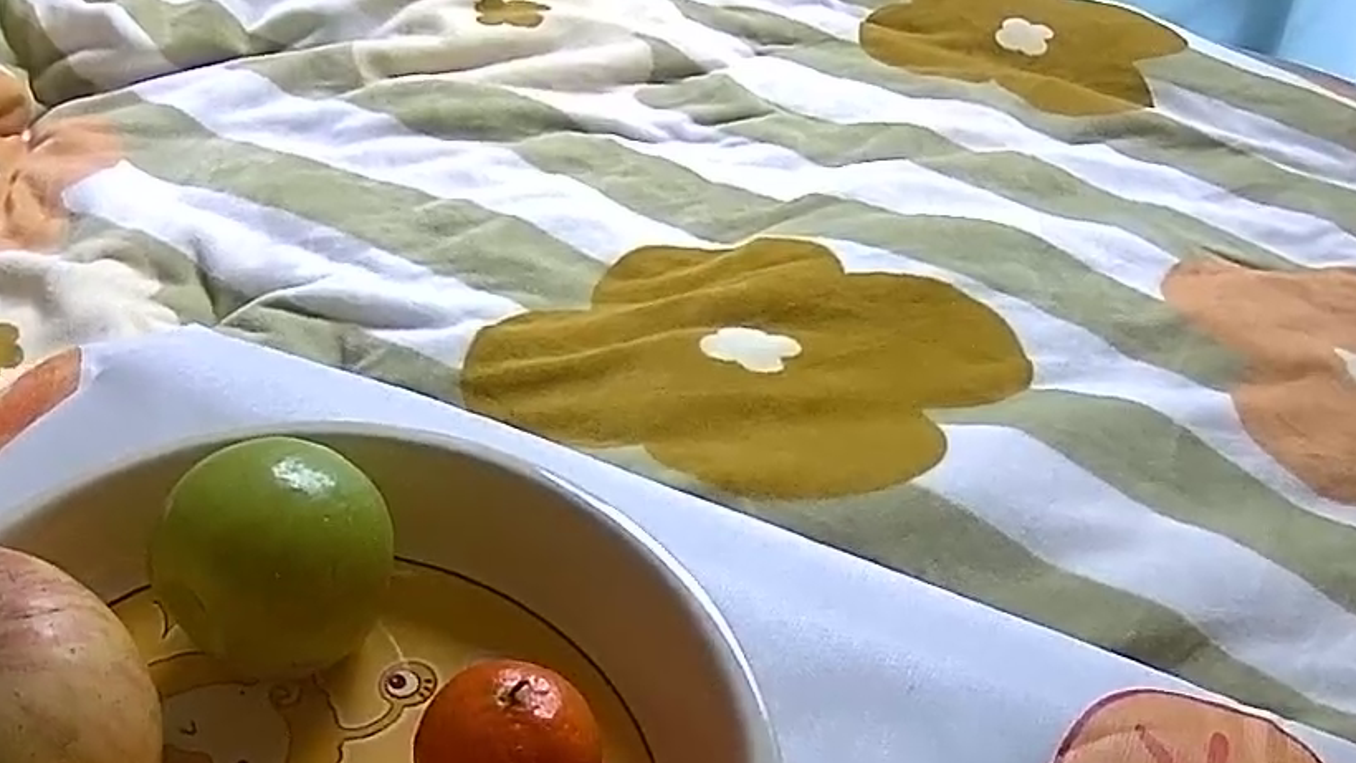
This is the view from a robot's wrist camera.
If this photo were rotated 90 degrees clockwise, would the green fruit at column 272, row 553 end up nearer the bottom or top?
top
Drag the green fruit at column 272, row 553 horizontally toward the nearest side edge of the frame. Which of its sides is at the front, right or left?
left
